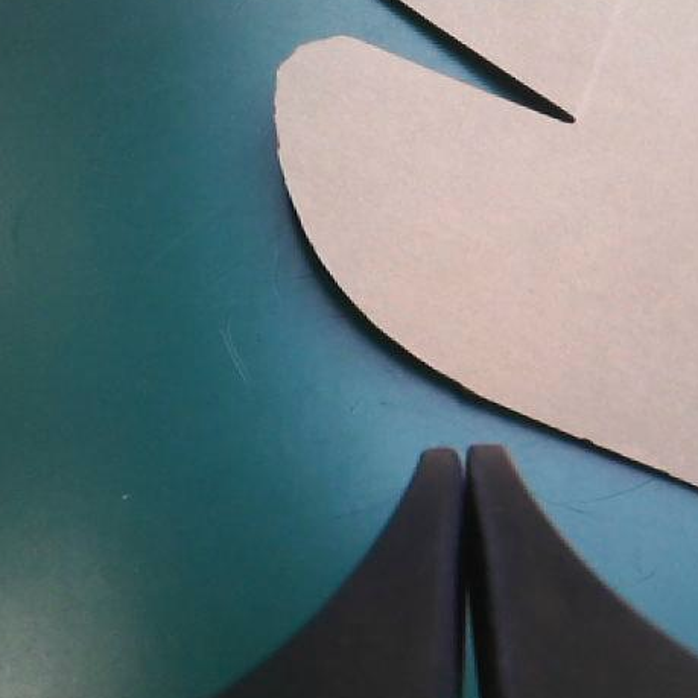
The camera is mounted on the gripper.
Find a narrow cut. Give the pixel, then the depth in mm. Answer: (x=508, y=93), 254 millimetres
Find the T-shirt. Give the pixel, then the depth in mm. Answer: I can't find the T-shirt in this picture.
